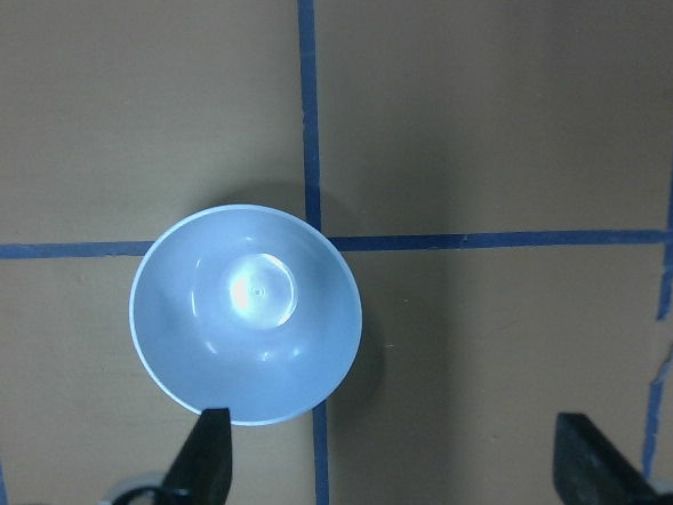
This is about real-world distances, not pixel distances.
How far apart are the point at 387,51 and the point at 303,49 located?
0.175 ft

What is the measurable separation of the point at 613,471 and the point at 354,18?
0.293 meters

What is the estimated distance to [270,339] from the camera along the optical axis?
370 millimetres

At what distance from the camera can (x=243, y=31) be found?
1.088 feet

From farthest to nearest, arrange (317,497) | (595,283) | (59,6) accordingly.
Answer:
(317,497)
(595,283)
(59,6)

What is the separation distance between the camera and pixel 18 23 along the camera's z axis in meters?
0.330

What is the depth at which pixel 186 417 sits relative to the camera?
39.1cm

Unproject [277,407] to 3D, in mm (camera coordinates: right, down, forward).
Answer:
(-38, 98, 336)

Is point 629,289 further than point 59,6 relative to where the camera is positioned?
Yes

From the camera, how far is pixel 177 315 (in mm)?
349

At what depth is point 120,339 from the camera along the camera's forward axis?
1.237 feet

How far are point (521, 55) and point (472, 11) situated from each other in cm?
4.1

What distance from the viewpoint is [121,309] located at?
1.222 ft

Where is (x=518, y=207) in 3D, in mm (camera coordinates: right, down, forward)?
(121, -30, 355)

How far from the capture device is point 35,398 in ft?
1.265

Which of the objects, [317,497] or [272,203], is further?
[317,497]

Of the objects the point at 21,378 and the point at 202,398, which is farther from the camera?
the point at 21,378

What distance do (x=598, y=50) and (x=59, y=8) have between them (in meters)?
0.338

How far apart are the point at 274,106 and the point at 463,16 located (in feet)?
0.427

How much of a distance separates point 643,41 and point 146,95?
31.6 cm

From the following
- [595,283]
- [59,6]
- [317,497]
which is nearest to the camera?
[59,6]

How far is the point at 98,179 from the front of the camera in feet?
1.152

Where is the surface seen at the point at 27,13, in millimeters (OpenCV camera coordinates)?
(-193, -150, 329)
